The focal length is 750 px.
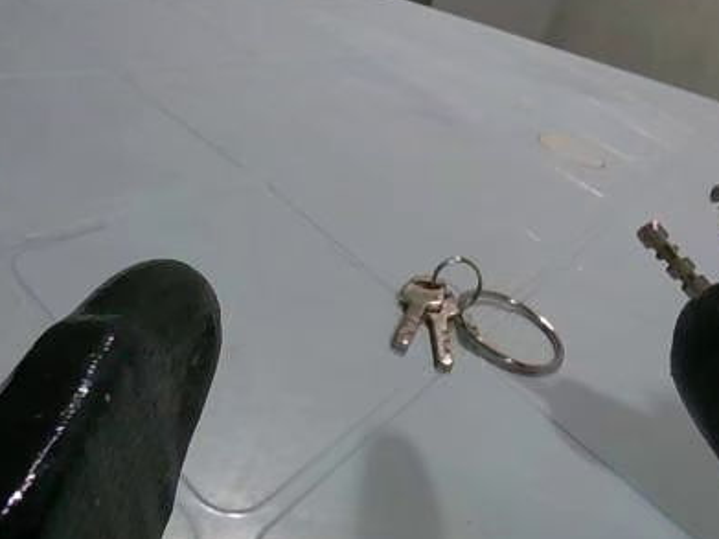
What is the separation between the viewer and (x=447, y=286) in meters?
0.280

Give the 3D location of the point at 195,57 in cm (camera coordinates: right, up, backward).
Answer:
(-9.2, 12.1, -42.6)

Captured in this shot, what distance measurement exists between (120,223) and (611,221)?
0.872 feet

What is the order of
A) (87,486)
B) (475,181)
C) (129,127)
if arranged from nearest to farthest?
(87,486), (129,127), (475,181)

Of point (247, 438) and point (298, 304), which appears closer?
point (247, 438)

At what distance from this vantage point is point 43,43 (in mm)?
371

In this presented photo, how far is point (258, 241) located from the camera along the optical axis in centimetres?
26.8

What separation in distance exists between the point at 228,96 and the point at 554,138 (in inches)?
9.50

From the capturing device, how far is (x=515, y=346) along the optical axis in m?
0.258

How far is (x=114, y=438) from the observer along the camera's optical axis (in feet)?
0.232

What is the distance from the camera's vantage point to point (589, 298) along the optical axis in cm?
30.7

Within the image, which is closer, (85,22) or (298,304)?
(298,304)

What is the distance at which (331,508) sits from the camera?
178 mm

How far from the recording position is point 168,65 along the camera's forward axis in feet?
1.315

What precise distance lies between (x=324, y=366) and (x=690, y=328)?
5.38 inches

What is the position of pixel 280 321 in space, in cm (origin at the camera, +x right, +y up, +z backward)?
(-2.4, -1.6, -23.3)

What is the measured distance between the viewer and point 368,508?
7.12 inches

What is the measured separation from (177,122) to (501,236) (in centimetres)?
15.5

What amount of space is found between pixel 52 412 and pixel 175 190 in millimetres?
224

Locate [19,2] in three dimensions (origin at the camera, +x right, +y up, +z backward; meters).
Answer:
(-0.187, 0.148, -0.415)

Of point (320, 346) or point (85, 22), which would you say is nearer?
point (320, 346)

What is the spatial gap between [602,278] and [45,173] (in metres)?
0.232

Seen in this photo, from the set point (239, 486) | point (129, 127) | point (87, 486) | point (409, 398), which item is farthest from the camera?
point (129, 127)
